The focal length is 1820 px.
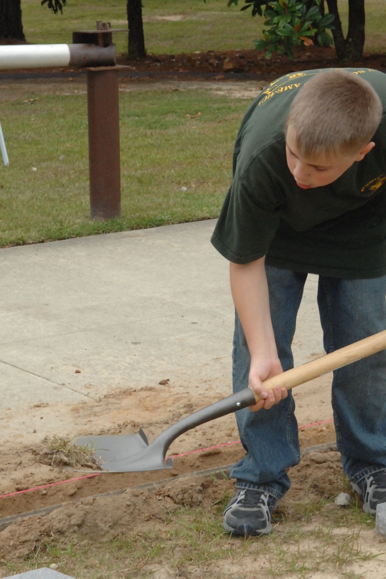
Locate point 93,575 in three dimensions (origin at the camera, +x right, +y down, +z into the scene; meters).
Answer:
(-0.28, 0.80, 5.07)

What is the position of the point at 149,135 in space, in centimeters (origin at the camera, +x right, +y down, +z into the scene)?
(-45, -158, 1869)

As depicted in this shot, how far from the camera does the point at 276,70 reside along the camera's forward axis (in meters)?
27.2

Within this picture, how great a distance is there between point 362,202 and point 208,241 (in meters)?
6.55

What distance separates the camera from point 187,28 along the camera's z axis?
37879 mm

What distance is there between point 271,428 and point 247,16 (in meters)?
36.2

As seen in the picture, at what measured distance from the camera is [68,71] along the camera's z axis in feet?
94.1

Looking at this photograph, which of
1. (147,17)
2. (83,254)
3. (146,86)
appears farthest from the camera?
(147,17)

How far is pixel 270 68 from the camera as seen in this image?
27.6 metres

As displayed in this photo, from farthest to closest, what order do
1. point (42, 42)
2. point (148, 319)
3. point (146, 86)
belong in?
1. point (42, 42)
2. point (146, 86)
3. point (148, 319)

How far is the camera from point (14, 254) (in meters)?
11.1

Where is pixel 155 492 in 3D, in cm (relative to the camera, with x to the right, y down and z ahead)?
(-13, 67, 603)

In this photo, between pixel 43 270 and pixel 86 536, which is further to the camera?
pixel 43 270

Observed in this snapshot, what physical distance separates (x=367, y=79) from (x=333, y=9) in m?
22.0

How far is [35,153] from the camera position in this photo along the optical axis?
17.2 m

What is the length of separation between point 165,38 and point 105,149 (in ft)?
77.2

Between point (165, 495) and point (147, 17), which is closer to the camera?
point (165, 495)

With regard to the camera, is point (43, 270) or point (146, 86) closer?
point (43, 270)

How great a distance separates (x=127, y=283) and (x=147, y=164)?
6.28 m

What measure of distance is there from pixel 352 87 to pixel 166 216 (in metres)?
8.49

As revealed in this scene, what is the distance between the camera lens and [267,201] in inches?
192

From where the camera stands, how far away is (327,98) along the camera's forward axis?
425 centimetres

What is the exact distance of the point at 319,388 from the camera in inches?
306
